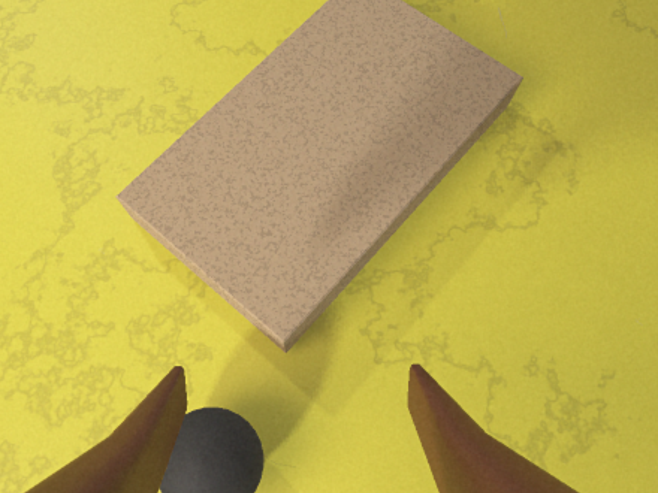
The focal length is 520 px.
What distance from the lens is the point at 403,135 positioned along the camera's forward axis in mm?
238

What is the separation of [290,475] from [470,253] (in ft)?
0.412

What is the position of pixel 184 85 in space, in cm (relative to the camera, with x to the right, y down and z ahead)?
(-7.5, -8.3, 27.3)

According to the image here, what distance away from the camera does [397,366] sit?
0.221 m

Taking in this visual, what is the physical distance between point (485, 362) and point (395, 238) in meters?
0.067

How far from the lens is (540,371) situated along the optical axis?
0.729 feet

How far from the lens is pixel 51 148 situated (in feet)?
0.843

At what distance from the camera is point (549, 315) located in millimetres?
232

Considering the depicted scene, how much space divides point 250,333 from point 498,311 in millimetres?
109

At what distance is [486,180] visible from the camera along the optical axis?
0.842ft

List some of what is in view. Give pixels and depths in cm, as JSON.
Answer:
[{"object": "box", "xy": [319, 156], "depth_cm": 23.2}, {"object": "ball", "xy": [213, 465], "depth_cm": 16.7}]

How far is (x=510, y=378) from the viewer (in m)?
0.221

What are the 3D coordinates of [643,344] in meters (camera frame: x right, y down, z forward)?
(0.134, 0.042, 0.228)

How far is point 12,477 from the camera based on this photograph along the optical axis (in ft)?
0.651
